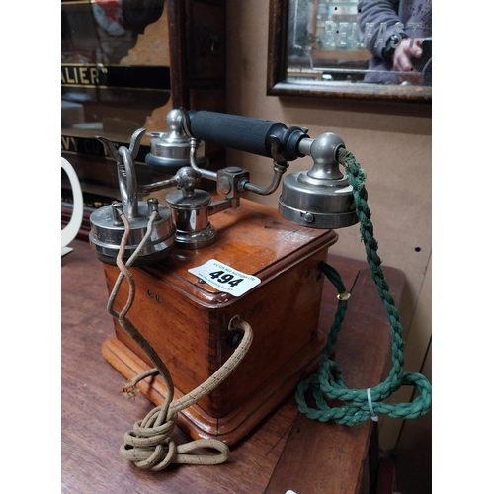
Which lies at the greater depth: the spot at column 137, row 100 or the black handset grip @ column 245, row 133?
I think the spot at column 137, row 100.
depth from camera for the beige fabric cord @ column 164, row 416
About 45.8 centimeters from the camera.
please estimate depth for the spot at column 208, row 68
70.6 centimeters or so.
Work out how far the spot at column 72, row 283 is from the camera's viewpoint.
Depth: 69.4 centimeters.
